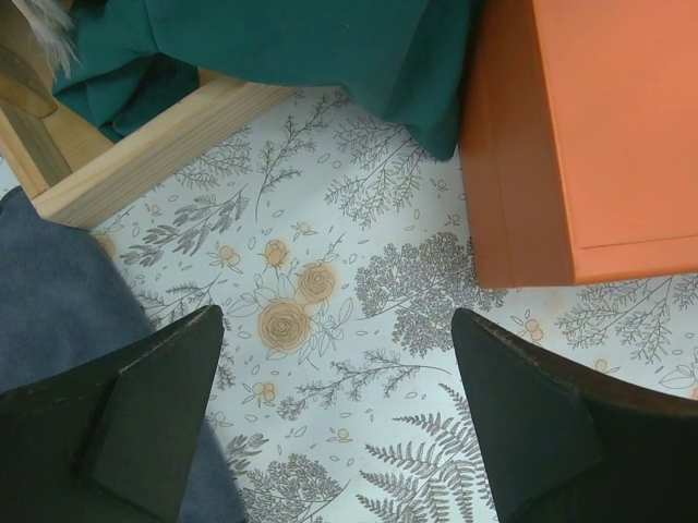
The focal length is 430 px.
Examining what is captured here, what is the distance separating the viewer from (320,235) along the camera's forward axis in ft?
1.082

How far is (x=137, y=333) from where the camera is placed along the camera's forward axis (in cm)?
31.9

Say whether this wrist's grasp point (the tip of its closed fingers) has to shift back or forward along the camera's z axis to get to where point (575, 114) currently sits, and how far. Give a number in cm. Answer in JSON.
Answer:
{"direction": "forward", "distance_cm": 3.1}

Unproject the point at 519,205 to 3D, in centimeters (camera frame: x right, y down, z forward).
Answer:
(9.4, -3.1, 22.3)

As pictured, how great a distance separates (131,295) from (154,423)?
0.262 meters

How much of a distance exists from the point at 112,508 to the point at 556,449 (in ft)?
0.277

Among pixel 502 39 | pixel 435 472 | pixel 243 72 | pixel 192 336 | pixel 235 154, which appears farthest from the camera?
pixel 235 154

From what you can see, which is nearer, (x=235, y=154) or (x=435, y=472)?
(x=435, y=472)

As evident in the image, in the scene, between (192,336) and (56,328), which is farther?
(56,328)

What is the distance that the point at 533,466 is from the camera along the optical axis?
0.088 m

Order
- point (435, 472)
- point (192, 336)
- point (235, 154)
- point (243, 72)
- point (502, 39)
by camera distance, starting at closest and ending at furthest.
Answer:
point (192, 336), point (502, 39), point (243, 72), point (435, 472), point (235, 154)

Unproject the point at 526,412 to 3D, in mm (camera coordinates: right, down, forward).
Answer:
(40, 32, 92)

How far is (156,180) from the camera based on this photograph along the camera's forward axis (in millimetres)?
329

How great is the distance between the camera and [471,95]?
27.8cm

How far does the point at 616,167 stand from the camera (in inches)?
7.03

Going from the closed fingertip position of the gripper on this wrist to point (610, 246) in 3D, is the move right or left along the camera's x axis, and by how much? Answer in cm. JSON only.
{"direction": "right", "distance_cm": 11.3}

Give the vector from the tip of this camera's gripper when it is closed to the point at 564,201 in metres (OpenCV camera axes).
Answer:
(0.095, -0.045, 0.028)

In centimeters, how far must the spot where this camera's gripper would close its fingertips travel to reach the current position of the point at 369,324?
17.8

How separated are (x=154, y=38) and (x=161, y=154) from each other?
0.089m

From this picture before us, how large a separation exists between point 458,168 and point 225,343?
0.224 metres

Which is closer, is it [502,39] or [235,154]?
[502,39]

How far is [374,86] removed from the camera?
0.802ft

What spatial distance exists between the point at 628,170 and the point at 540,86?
5.2 cm

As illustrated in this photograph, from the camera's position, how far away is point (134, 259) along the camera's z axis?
1.099 ft

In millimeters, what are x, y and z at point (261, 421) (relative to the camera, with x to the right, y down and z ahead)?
(-60, 118, 322)

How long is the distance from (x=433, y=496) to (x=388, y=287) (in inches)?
6.22

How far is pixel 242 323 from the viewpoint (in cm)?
32.8
